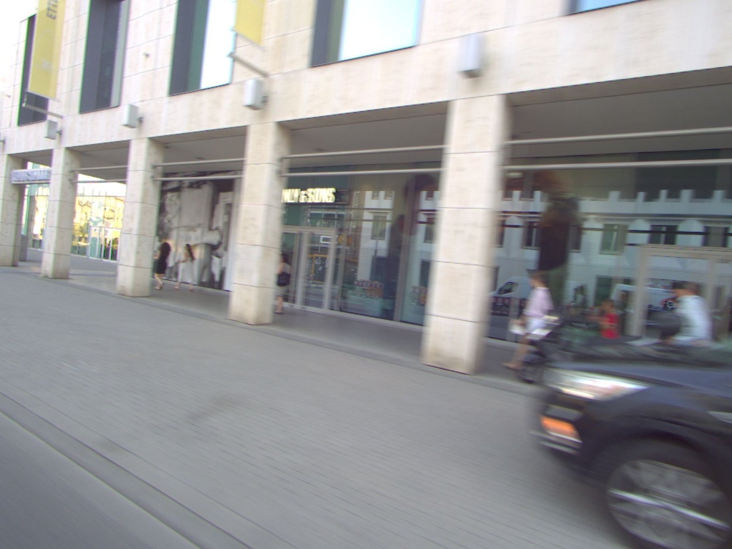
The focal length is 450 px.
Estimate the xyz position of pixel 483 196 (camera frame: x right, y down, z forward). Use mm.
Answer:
(1849, -1175, 6982)

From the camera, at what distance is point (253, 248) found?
997 cm

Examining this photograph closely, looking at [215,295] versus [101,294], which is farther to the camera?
[215,295]

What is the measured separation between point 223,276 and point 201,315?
5198 millimetres

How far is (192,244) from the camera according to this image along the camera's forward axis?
16.9 metres

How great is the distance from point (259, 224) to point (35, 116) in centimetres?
1440

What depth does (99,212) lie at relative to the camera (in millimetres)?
34876

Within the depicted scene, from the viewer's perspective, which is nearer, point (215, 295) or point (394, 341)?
point (394, 341)

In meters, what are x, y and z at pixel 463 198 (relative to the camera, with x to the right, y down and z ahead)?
(1.57, -1.17, 7.18)

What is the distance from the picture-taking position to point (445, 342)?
7.20 m

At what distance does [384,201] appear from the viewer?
124 feet

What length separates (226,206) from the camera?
1587 cm

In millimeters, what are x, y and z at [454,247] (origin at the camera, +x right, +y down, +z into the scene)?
(1442, -411, 7233)

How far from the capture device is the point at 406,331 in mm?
11118

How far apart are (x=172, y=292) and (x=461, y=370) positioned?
11551 mm

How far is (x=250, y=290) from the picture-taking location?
996 centimetres

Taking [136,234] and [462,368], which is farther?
[136,234]

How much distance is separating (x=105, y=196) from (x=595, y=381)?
38170mm

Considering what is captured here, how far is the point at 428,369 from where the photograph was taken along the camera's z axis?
716 centimetres

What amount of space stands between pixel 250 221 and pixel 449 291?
503 cm

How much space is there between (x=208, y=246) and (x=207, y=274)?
956 mm

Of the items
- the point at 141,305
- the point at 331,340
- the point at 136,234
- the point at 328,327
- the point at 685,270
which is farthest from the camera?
the point at 685,270

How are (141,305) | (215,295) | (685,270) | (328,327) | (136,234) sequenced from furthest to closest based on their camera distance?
(685,270), (215,295), (136,234), (141,305), (328,327)
